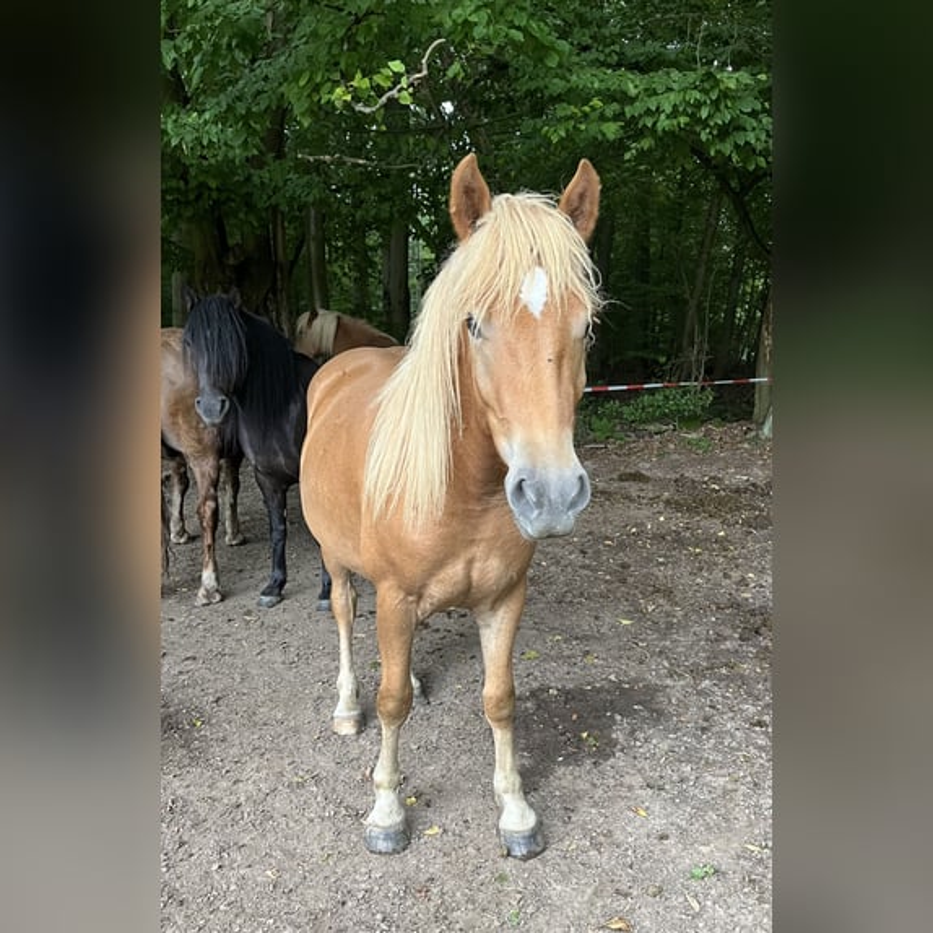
- camera range to the palomino horse seen at column 459, row 464: 208 cm
